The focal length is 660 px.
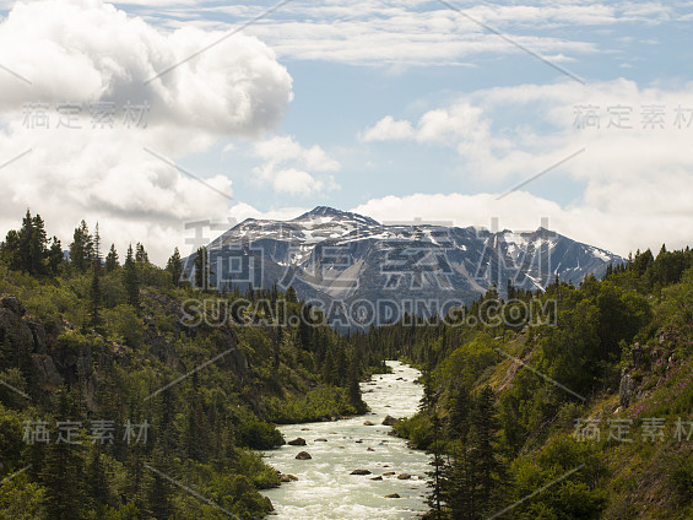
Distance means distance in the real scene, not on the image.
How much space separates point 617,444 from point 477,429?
1116cm

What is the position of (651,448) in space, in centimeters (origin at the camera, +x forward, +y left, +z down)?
(3774, -1774, 1094)

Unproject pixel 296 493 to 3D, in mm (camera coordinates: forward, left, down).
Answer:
(67621, 5132, 23999)

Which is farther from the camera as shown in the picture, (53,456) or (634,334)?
(634,334)

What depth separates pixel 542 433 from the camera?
56206mm

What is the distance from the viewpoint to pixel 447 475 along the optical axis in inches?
1509

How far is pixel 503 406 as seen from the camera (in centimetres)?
6578

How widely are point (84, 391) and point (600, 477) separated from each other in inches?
1994

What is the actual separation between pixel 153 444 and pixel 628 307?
44470mm

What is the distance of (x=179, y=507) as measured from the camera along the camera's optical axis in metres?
51.8

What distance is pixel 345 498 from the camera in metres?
64.7

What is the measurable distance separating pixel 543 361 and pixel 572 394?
25.1 ft

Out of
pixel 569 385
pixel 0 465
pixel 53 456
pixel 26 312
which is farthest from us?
pixel 26 312

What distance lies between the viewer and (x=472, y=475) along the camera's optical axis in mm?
37104

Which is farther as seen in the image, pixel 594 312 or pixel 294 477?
pixel 294 477

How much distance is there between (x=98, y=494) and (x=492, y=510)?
28.6m

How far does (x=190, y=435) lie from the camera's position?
6602 centimetres

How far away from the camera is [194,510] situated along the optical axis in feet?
173

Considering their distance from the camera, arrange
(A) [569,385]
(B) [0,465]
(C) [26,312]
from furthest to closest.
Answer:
1. (C) [26,312]
2. (A) [569,385]
3. (B) [0,465]

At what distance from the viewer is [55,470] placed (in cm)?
4059

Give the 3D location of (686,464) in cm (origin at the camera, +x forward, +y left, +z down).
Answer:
(3145, -1648, 990)

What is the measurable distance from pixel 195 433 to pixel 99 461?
1905 cm

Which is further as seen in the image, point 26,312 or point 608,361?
point 26,312
